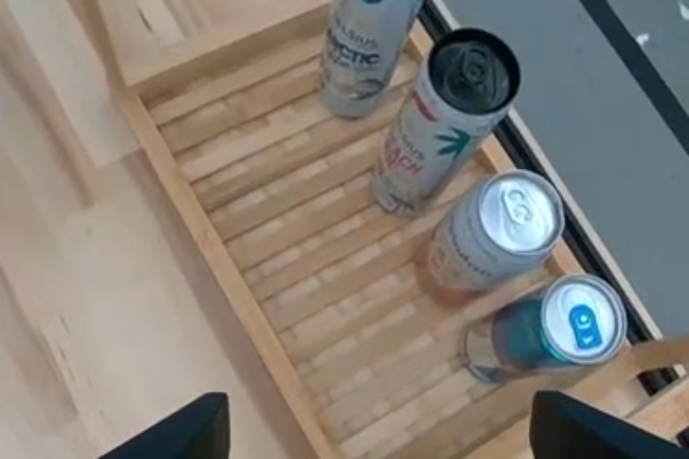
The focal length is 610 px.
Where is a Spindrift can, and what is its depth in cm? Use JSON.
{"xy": [467, 82], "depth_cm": 34.2}
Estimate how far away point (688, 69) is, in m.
1.554
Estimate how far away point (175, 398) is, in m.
0.435
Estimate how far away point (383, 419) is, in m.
0.448
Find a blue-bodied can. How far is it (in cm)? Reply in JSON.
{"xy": [552, 333], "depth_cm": 33.9}
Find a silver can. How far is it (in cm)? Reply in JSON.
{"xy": [359, 77], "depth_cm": 43.9}
